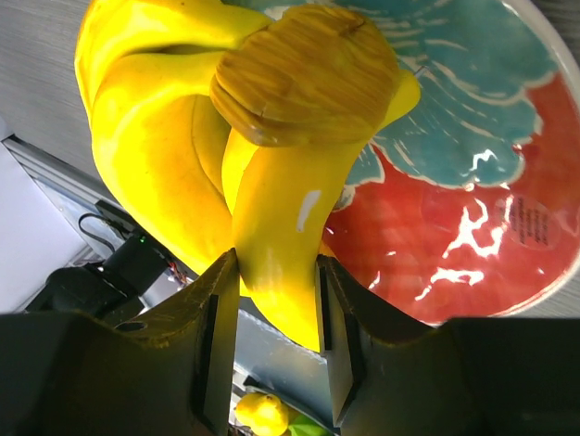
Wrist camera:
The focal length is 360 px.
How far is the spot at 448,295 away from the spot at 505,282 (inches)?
1.4
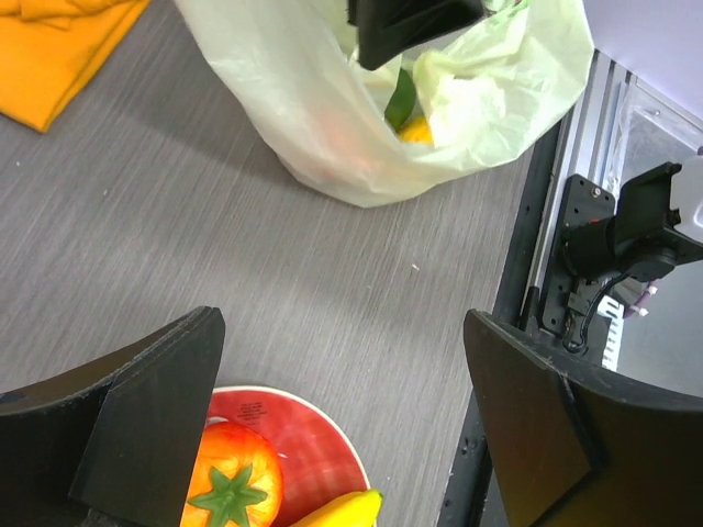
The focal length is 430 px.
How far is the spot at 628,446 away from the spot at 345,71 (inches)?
10.0
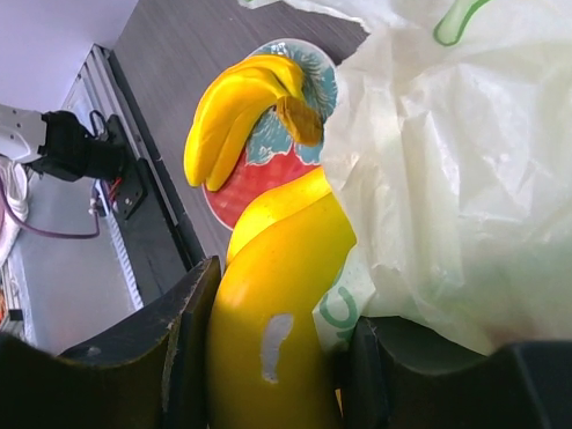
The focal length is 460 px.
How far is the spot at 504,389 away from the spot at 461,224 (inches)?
1.9
